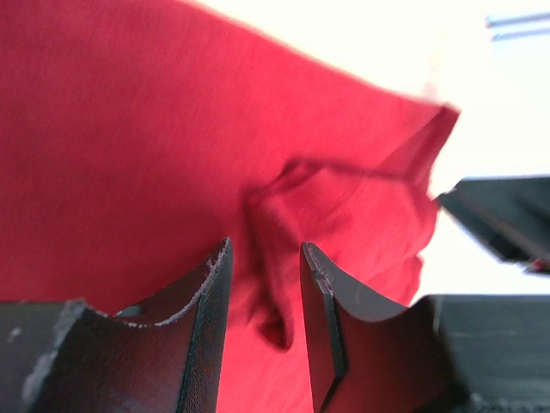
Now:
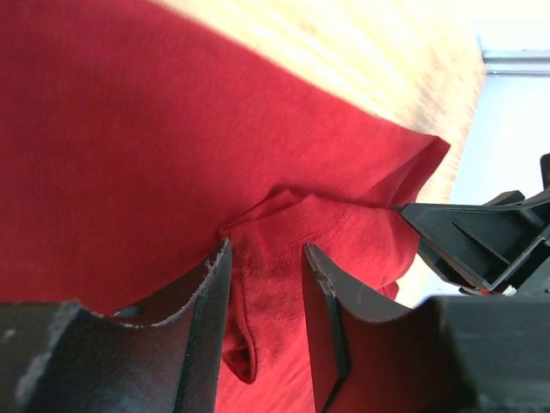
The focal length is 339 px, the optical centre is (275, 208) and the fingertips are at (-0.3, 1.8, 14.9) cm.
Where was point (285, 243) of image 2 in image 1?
[306, 216]
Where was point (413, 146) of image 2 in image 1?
[423, 115]
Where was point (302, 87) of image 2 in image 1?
[305, 61]
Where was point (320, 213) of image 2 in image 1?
[335, 184]
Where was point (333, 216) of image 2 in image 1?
[349, 187]
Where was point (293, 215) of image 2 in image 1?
[309, 187]
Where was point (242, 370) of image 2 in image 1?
[277, 341]
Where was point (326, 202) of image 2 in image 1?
[340, 175]
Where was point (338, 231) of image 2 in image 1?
[355, 201]
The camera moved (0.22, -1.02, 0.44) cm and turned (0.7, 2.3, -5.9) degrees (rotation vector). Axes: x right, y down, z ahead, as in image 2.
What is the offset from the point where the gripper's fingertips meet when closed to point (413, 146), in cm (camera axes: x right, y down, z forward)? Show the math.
In image 1: (423, 115)
Lens distortion: small, but the parallax is too slight for a reliable depth
Depth ≈ 29.1 cm
Right of the camera = (x - centre x) * depth / focal length = (413 - 275) * 29.1 / 339 = 11.8 cm
Down from the camera = (y - centre y) * depth / focal length = (146 - 208) * 29.1 / 339 = -5.3 cm
From the fingertips = (right, down, depth) - fingertips = (11.8, -5.3, 29.1) - (-0.3, 1.8, 14.9) = (12.1, -7.1, 14.2) cm
Between the fingers? no
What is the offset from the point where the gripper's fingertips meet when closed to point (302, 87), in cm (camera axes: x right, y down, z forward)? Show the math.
In image 1: (305, 61)
Lens distortion: small
With the camera's turn undone = (305, 61) rotated by (-0.7, -2.3, 5.9) degrees = (306, 70)
Parallax in y = 70 - 87 = -17 px
Pixels from centre = 70 - 208 = -138 px
Depth = (focal length * move down - pixels from centre * move ahead) / parallax = (339 * (-1.02) - (-138) * 0.44) / (-17) = (-345.78 - (-60.72)) / (-17) = -285.06 / (-17) = 16.8 cm
Right of the camera = (x - centre x) * depth / focal length = (302 - 275) * 16.8 / 339 = 1.3 cm
Down from the camera = (y - centre y) * depth / focal length = (87 - 208) * 16.8 / 339 = -6.0 cm
From the fingertips = (right, down, depth) - fingertips = (1.3, -6.0, 16.8) - (-0.3, 1.8, 14.9) = (1.6, -7.8, 1.9) cm
Between the fingers? no
